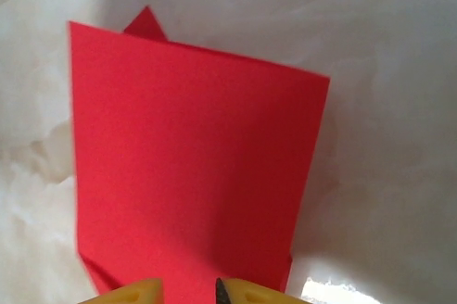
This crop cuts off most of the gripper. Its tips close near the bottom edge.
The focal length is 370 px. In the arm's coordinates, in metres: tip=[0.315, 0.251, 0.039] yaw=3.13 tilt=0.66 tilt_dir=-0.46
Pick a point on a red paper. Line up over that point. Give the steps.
Red paper: pixel (196, 137)
Where the gripper would land: (226, 268)
Error right in the image ≈ -0.011 m
Error up in the image ≈ 0.038 m
Image right, in the arm's axes = (cos(yaw), sin(yaw)) = (cos(3.13), sin(3.13)) = (-1.000, 0.012)
Image up, in the arm's axes = (-sin(yaw), cos(yaw)) = (-0.012, -1.000)
Move = error right * image right + error up * image up = -0.011 * (-1.000, 0.012) + 0.038 * (-0.012, -1.000) = (0.011, -0.038) m
Target = tip + move = (0.315, 0.251) + (0.011, -0.038) = (0.326, 0.213) m
Length of the move = sqrt(0.011^2 + (-0.038)^2) = 0.040 m
Lined up before the move (within 0.02 m)? 0.040 >= 0.02, so no
